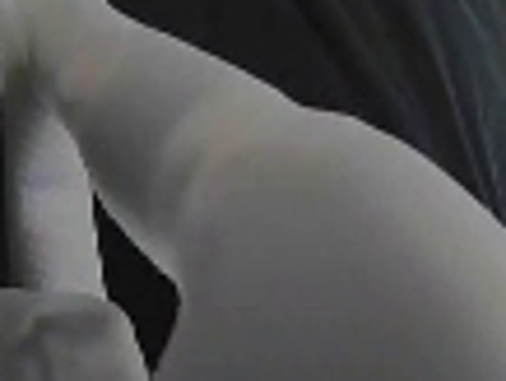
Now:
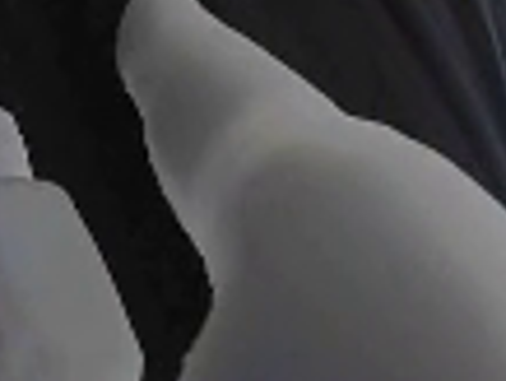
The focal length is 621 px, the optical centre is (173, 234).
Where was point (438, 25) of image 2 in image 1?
[390, 76]
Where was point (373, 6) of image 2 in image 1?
[323, 61]
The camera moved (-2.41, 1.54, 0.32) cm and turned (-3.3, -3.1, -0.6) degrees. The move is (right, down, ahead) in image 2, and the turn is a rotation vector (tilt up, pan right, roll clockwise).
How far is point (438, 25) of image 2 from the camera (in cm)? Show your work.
Same point in image 1: (390, 76)
Lens distortion: too large to triangulate
Depth by eye ~ 108.2 cm
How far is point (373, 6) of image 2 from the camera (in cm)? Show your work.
Same point in image 1: (323, 61)
Lens distortion: too large to triangulate
Depth by eye ~ 93.4 cm
